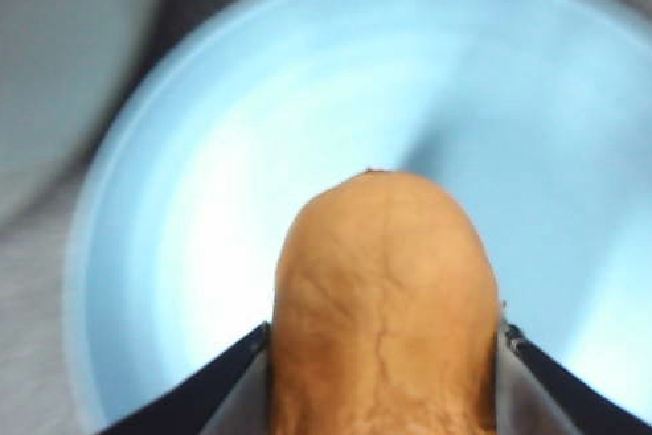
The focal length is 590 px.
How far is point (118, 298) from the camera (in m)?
0.192
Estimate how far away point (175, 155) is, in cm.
18.2
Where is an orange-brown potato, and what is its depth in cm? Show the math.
Position in the image: (382, 340)
Edge pixels: (270, 355), (493, 357)
Apparent size = sqrt((493 - 270)^2 + (357 - 355)^2) = 223 px
Physical size: about 4.4 cm
Distance from the camera = focal length * physical size / apparent size = 590 * 4.4 / 223 = 11.6 cm
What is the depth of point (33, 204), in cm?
21.5
